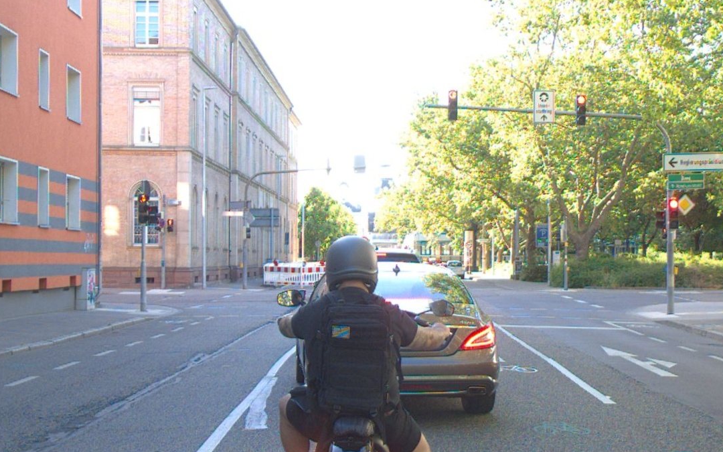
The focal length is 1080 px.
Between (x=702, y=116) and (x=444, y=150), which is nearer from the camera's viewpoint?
(x=702, y=116)

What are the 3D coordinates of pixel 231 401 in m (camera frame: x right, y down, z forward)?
(-1.38, 1.79, 11.60)

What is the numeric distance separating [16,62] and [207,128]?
2942 cm

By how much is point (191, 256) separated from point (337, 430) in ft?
146

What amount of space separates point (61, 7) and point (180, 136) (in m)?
20.6

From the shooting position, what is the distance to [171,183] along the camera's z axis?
1915 inches

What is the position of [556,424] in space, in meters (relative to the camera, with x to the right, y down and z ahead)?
(1.79, 1.74, 9.82)

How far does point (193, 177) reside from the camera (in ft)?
163

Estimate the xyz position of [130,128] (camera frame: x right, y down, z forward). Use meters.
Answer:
(-10.24, -4.14, 48.80)

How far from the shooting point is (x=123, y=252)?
48624mm

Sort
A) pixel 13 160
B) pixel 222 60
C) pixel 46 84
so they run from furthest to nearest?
1. pixel 222 60
2. pixel 46 84
3. pixel 13 160

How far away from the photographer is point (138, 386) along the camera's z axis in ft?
43.6

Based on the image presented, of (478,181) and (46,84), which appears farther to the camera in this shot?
(478,181)

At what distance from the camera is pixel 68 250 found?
1127 inches

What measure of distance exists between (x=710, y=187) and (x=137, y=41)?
30869 mm

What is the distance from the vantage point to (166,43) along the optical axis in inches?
1920

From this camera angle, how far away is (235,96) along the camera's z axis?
61.2 m

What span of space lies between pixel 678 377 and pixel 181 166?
121ft

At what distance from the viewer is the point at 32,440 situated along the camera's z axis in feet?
31.3

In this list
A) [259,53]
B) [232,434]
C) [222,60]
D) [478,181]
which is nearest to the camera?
[232,434]

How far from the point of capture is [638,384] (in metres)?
13.2

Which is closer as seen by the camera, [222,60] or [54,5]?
[54,5]

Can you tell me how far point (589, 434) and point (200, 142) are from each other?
43.7m
